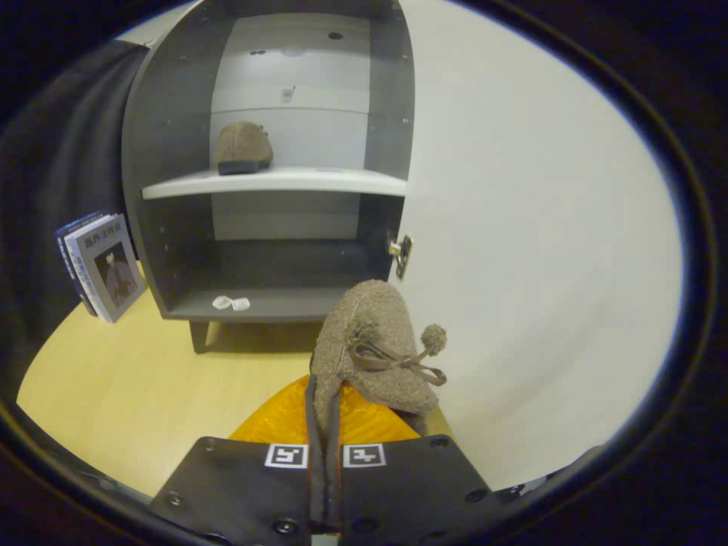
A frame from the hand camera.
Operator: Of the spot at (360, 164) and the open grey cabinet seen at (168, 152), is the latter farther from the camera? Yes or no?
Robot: no
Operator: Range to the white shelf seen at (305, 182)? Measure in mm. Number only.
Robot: 247
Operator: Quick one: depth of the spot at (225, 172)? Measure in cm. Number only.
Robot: 24.0
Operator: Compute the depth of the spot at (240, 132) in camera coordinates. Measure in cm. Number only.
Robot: 22.0
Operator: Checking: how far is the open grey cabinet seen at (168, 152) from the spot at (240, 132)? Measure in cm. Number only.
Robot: 12.8
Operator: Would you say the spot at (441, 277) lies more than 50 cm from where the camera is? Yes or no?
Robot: no
